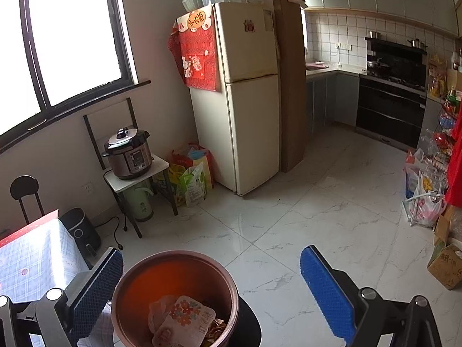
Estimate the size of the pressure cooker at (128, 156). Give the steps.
Physical span ≈ 31.6 cm
Opposite edges: (124, 127), (132, 179)
Span in pixels = √((132 − 124)² + (179 − 127)²) = 53 px
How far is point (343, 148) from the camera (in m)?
2.070
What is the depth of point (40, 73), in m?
1.005
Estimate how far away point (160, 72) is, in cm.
147.4
